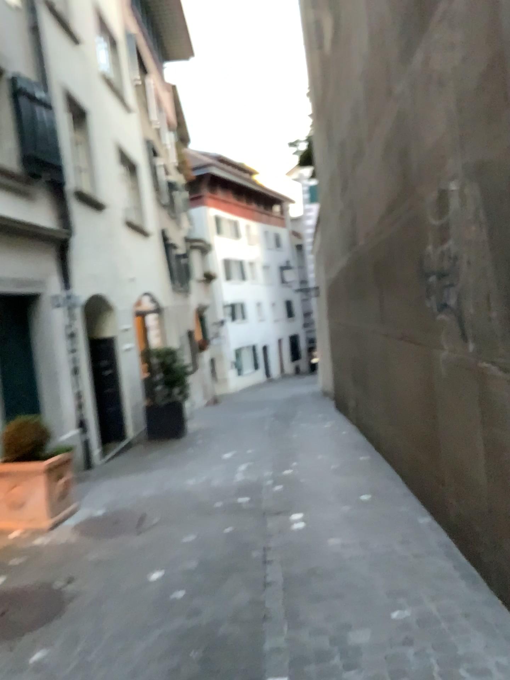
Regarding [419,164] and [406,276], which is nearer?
[419,164]

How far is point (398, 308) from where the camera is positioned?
426cm

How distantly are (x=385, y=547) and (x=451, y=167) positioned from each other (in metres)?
2.26

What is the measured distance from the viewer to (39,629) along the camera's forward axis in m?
2.95

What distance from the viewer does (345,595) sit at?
2961mm

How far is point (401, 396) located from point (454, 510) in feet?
4.21

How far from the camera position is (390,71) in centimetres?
390

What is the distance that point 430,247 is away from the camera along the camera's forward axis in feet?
10.6

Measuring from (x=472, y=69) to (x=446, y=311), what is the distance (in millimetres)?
1176

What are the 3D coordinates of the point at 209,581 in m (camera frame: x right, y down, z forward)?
(-0.26, 1.45, 3.33)

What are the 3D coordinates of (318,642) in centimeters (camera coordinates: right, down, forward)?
(29, 139, 256)

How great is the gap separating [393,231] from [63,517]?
359 cm

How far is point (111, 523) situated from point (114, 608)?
155 centimetres

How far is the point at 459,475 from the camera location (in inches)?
120

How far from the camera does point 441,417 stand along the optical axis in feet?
10.9

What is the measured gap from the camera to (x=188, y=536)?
4121 millimetres

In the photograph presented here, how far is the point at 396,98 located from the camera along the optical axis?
376cm

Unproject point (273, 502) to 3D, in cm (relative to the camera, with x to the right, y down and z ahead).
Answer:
(16, 140, 473)

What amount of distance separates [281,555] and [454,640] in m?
1.37
